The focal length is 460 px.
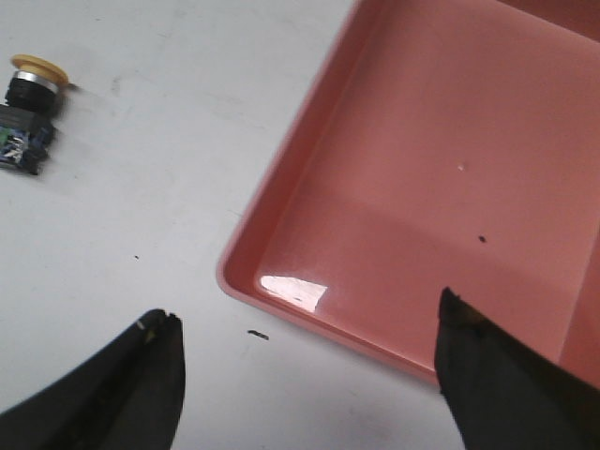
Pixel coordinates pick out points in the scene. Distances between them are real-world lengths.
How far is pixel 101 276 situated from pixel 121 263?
0.01m

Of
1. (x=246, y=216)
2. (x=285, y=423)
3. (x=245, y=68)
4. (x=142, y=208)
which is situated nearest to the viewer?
(x=246, y=216)

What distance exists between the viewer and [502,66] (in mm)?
373

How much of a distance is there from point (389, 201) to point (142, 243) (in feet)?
0.60

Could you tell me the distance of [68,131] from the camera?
0.35 metres

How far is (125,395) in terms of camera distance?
85mm

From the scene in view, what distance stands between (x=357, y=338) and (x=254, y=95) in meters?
0.20

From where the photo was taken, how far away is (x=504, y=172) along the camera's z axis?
353mm

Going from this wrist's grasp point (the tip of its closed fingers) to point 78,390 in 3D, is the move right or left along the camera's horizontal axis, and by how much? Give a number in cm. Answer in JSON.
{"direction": "left", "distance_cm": 3.9}

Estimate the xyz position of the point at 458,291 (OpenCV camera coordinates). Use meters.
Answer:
(0.115, 0.055, 0.330)

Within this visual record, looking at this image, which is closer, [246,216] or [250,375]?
[246,216]

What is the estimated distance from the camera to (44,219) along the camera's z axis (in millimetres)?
332

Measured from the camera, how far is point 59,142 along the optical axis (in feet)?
1.14

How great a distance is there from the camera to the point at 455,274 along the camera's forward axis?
333mm

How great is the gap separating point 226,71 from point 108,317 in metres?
0.20

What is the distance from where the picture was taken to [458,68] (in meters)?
0.37

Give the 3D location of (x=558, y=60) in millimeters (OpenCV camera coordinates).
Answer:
(211, -124, 376)

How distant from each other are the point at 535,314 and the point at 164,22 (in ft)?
1.17

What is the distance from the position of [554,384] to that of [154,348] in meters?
0.07

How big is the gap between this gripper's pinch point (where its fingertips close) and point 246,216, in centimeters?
12.5

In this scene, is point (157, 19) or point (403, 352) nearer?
point (403, 352)

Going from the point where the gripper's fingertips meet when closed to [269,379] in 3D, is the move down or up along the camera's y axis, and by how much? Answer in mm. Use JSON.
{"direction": "down", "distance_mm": 80}

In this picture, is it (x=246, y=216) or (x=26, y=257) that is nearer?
(x=246, y=216)

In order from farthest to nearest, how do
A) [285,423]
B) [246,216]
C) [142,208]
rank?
[142,208], [285,423], [246,216]

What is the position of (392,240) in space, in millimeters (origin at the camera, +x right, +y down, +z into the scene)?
(70, 19, 337)

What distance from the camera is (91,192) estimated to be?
0.34 meters

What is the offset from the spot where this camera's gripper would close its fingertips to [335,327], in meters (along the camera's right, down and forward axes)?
(0.023, 0.047, 0.204)
